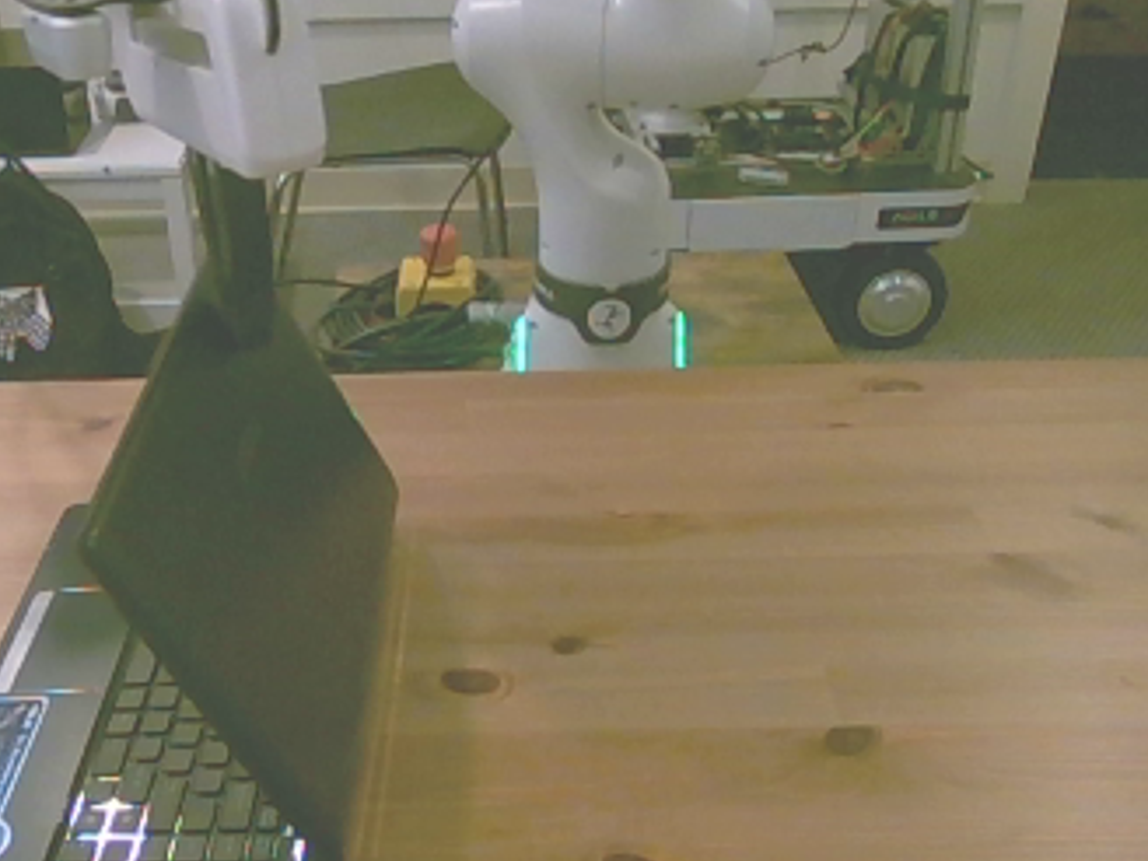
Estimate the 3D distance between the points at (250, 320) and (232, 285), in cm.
2.1
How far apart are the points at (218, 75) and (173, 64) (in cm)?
7.4
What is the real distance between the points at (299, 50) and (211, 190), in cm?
10.8
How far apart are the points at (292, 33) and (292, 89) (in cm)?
2.1
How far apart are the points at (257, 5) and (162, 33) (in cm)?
11.1
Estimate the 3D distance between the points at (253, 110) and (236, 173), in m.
0.085
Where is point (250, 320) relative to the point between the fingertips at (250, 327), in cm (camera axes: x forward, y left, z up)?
-1.1, -0.1, 0.2
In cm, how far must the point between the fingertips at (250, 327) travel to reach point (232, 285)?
3.0
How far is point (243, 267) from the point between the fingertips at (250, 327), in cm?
3.7
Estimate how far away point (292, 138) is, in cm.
53.9
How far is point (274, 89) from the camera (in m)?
0.530
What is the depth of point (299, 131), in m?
0.539
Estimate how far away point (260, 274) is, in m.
0.647
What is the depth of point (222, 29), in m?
0.520
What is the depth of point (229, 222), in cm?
62.6
